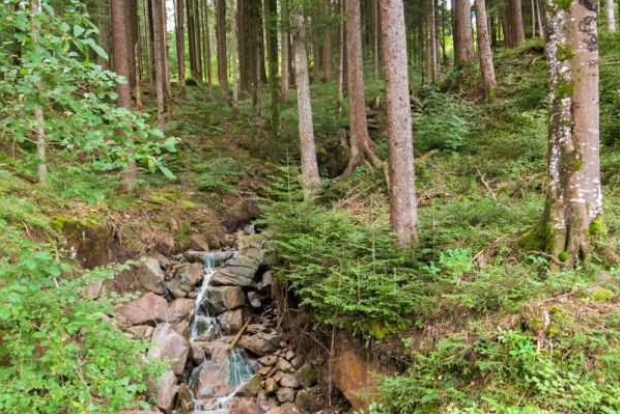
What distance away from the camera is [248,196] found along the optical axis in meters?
12.9

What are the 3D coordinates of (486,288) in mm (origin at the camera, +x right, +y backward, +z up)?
(2056, -4169, -953)

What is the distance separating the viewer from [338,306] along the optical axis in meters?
5.19

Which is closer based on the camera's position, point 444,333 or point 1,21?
point 1,21

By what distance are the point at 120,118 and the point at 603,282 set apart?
16.5 ft

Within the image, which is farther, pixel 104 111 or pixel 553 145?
pixel 553 145

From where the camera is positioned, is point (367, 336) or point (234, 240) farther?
point (234, 240)

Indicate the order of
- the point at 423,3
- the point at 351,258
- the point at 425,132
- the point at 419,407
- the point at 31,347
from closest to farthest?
the point at 31,347 < the point at 419,407 < the point at 351,258 < the point at 425,132 < the point at 423,3

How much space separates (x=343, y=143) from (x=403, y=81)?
21.9 ft

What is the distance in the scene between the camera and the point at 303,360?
6.48 m

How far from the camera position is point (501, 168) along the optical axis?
8.25m

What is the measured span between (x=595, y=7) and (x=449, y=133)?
5.91 meters

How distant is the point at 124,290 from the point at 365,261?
5187mm

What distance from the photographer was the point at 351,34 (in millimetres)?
11796

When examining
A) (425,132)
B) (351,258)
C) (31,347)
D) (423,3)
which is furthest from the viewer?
(423,3)

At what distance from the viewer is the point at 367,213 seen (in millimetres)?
8242

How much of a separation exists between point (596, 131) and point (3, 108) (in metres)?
6.12

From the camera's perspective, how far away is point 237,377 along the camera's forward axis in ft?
21.9

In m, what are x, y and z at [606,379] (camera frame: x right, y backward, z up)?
(2.56, -3.11, -1.49)

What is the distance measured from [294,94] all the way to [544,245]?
1853 cm

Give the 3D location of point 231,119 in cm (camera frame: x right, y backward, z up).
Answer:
(-395, -1809, 440)

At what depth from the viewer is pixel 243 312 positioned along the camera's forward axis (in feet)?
26.8

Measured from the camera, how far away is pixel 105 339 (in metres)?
3.59
